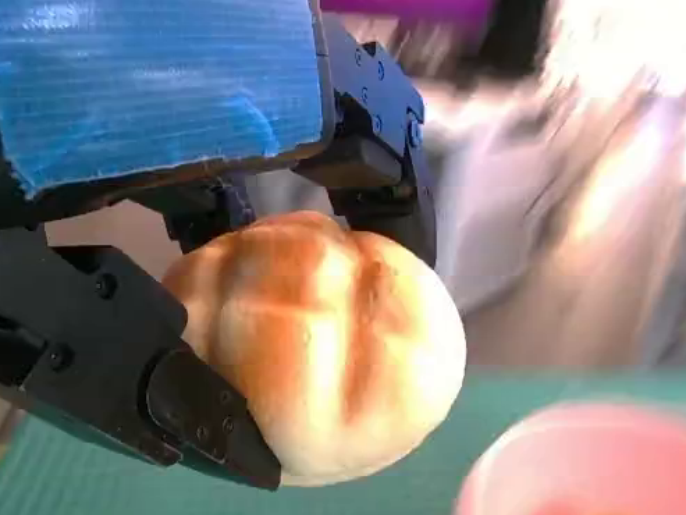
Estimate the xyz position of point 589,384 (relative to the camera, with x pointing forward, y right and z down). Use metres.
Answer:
(0.429, 0.189, 0.097)

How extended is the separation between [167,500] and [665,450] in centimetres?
25.7

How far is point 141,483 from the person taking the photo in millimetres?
307

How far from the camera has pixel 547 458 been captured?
10.15 inches

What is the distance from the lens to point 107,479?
0.307 m

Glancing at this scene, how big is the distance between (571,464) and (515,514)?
0.042 metres

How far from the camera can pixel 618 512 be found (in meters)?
0.274

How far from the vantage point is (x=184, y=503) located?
299 mm

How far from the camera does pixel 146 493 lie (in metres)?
0.302

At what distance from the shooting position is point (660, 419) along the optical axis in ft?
0.897

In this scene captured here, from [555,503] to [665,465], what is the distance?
0.192ft

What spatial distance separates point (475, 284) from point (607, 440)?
58.29 inches

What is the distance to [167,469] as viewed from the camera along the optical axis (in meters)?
0.317

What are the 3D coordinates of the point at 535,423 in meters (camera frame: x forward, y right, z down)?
(0.251, 0.086, 0.074)

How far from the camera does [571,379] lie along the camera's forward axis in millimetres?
433

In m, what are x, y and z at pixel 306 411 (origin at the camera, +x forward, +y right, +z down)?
(0.107, -0.007, 0.030)
